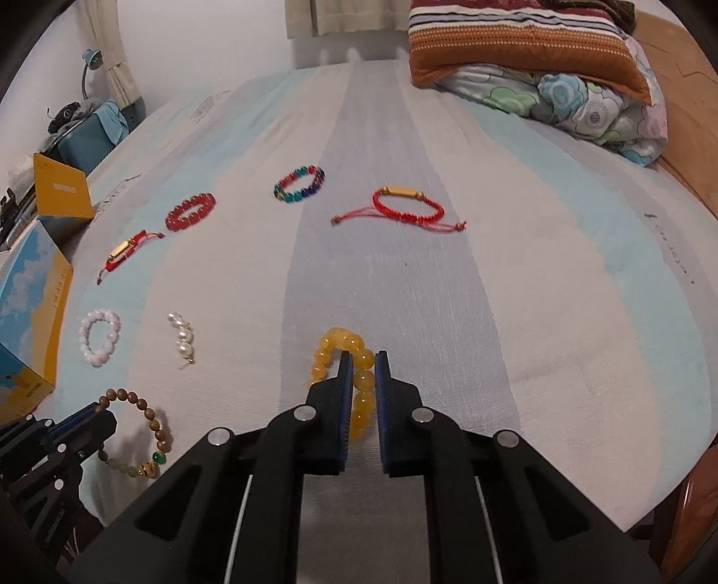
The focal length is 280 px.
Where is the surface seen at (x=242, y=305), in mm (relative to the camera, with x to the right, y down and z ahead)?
(-97, 10, 200)

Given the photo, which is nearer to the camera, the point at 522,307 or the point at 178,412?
the point at 178,412

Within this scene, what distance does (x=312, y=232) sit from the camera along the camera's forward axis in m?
0.244

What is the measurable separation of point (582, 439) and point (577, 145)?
2.023ft

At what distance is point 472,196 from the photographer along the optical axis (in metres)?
0.270

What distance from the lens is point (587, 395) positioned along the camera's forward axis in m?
0.139

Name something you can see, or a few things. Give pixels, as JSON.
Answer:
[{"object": "yellow bead bracelet", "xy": [341, 344]}]

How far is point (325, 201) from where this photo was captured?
27.2 cm

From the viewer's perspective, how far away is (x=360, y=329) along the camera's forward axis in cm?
18.4

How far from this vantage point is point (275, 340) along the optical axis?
0.181 metres

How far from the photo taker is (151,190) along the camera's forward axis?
36.4 cm

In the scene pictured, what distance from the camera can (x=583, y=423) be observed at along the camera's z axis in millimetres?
129

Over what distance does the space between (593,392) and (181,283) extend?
0.357 m

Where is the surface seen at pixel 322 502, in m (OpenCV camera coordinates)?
(-0.024, 0.117, 0.120)

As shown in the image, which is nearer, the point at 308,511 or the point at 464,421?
the point at 308,511

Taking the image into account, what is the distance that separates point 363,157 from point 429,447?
35.1 cm

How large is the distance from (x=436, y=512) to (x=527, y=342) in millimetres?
160

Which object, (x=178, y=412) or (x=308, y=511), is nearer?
(x=308, y=511)
